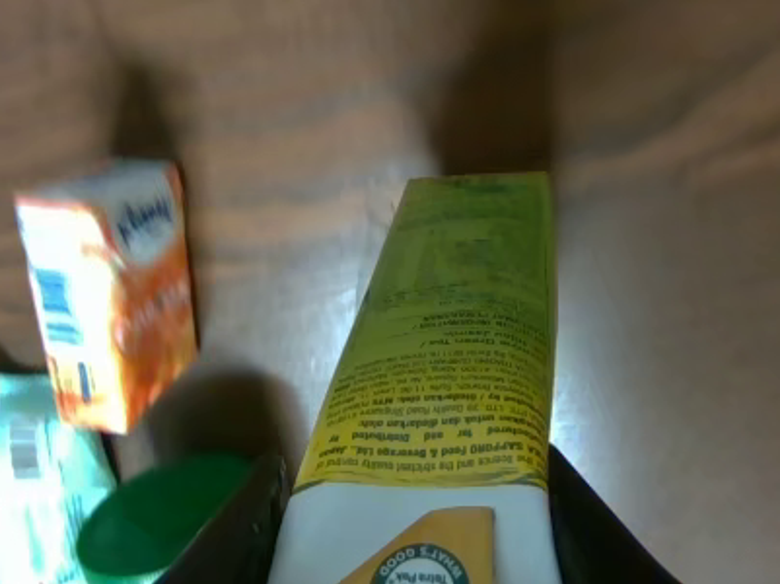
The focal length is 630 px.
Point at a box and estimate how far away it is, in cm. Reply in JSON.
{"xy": [102, 224], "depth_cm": 17.2}
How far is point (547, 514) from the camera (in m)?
0.075
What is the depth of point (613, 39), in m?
0.179
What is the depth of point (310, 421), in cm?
24.3
